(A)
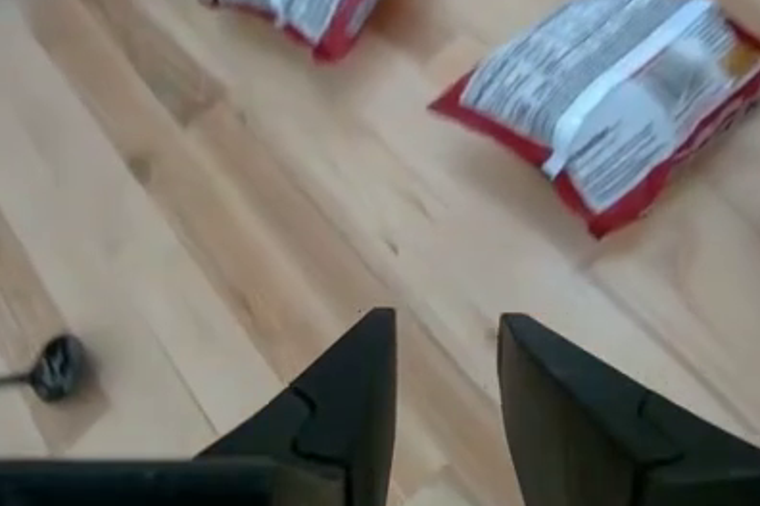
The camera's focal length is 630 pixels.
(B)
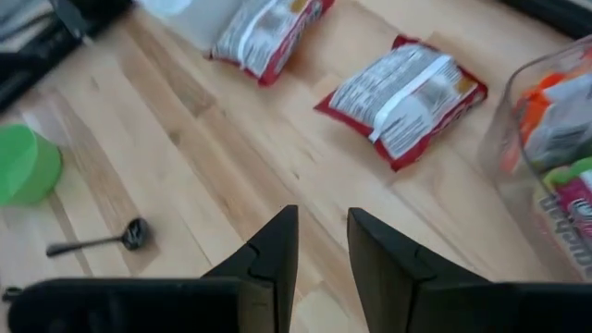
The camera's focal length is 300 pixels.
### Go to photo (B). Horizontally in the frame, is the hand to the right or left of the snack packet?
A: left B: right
A

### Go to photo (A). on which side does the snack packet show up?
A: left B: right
B

